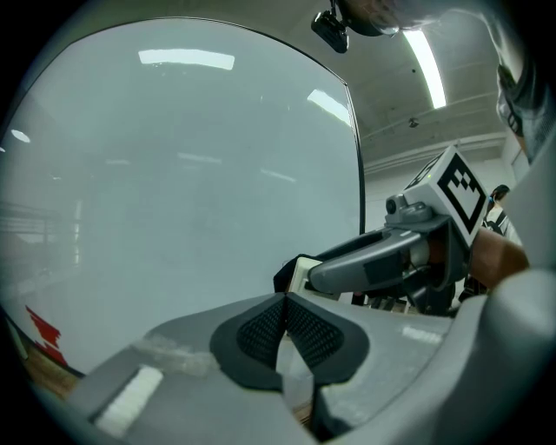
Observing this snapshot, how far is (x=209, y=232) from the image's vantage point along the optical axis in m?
0.160

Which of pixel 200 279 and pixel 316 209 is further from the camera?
pixel 316 209

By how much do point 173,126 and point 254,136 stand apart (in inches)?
4.97

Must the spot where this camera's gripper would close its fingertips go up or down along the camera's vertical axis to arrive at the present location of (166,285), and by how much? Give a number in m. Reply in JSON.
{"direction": "down", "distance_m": 0.026}

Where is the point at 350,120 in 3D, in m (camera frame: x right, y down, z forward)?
(0.222, -0.324, 0.317)

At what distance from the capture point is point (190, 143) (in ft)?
0.477

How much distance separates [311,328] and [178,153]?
0.773ft

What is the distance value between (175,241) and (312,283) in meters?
0.164

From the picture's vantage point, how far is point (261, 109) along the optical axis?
0.633 feet

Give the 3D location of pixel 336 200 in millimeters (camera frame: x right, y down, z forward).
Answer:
(123, -50, 266)

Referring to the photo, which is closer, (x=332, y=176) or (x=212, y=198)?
(x=212, y=198)

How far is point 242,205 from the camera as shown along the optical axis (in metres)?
0.181

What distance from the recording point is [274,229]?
7.96 inches

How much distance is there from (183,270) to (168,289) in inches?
1.40

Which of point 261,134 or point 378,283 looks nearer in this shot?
point 378,283

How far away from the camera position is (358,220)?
298 millimetres

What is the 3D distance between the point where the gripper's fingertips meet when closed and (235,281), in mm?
97

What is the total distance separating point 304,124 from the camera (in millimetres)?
236

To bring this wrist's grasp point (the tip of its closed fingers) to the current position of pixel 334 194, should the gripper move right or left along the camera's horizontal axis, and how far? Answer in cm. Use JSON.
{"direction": "right", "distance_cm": 11.1}

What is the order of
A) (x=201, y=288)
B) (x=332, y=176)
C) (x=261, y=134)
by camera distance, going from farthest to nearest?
(x=332, y=176)
(x=261, y=134)
(x=201, y=288)

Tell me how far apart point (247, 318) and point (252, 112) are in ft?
0.908

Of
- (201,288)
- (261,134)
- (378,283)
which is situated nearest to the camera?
(378,283)

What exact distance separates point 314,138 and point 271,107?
0.108 meters

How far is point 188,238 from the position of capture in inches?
5.77

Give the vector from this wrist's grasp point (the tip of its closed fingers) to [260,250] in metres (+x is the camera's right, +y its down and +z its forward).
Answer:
(-0.036, -0.013, 0.081)

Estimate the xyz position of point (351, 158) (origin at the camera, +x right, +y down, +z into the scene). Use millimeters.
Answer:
(189, -172, 299)

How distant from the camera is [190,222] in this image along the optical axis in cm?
14.9
